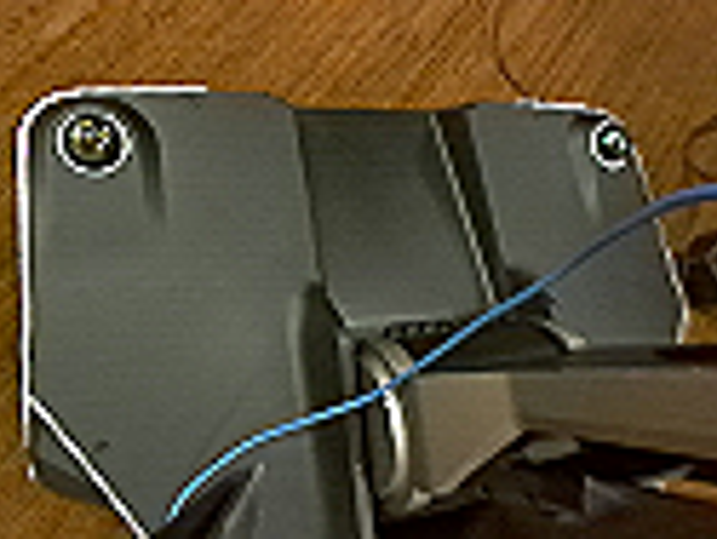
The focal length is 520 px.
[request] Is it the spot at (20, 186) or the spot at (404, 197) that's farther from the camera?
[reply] The spot at (404, 197)
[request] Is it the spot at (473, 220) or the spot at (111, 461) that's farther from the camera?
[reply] The spot at (473, 220)
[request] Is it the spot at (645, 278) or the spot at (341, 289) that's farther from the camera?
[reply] The spot at (645, 278)
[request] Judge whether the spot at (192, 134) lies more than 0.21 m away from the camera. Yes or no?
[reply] Yes
